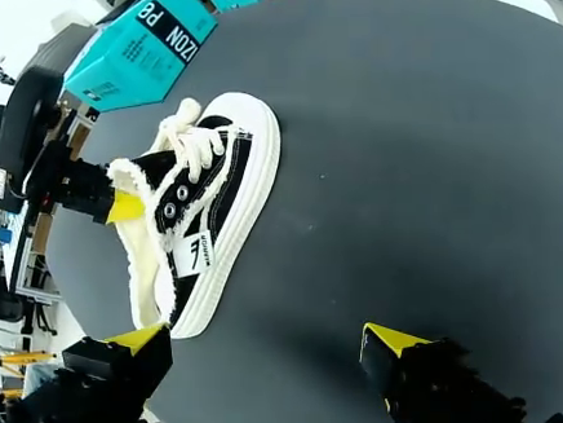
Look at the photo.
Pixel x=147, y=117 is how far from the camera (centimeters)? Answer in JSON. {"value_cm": 44.0}
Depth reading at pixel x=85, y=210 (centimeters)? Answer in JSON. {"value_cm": 19.0}
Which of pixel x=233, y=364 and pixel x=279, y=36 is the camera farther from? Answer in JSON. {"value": "pixel x=279, y=36"}
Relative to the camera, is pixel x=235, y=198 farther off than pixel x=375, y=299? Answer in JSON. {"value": true}
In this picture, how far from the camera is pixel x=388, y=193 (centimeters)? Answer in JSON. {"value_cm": 21.5}
